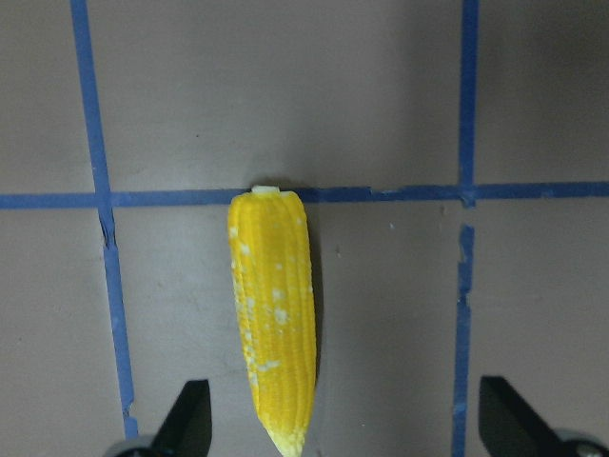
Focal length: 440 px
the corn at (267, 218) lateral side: left
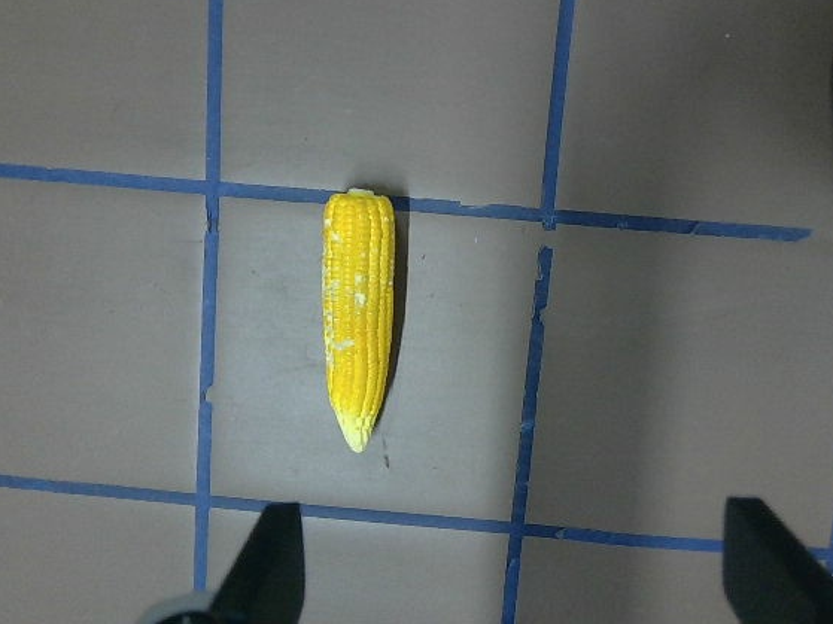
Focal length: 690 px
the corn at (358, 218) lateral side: left
